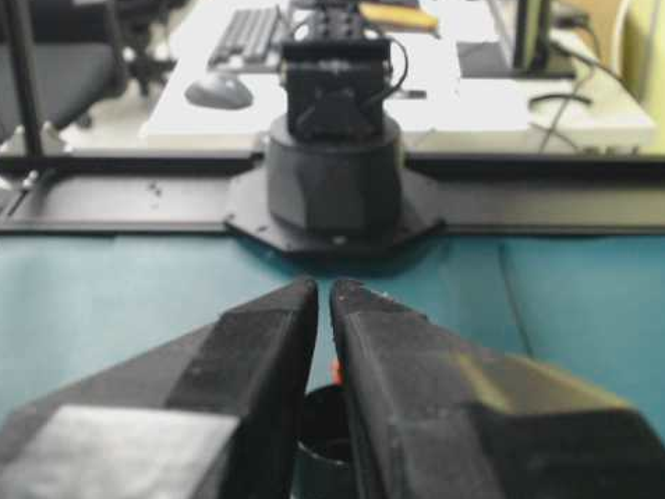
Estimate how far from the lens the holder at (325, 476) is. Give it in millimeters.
Approx. 416 millimetres.
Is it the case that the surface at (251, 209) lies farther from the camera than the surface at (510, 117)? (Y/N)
N.
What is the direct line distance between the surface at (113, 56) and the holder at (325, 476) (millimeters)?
Approx. 1863 millimetres.
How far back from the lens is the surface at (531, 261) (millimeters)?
Approx. 729 millimetres.
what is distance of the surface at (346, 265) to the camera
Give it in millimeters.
Approx. 716 millimetres.
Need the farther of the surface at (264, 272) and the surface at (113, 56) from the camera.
The surface at (113, 56).
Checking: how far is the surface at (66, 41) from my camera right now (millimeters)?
Approx. 2172 millimetres.
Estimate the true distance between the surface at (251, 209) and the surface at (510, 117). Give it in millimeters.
Approx. 497 millimetres.
